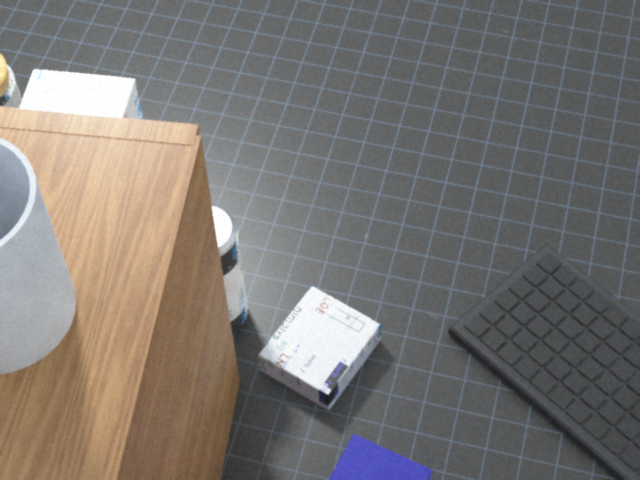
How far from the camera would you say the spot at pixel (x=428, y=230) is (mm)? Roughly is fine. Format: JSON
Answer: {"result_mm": 1119}
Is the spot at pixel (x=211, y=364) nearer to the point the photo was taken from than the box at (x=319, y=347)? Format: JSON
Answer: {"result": true}
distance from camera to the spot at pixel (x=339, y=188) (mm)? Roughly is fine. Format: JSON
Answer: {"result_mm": 1149}
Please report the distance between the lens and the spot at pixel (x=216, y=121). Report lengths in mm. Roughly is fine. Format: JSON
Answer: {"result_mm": 1200}
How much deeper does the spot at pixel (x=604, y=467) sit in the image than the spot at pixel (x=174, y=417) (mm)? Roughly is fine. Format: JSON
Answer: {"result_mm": 213}
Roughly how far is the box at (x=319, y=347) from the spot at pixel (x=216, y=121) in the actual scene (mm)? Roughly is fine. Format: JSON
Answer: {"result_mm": 298}
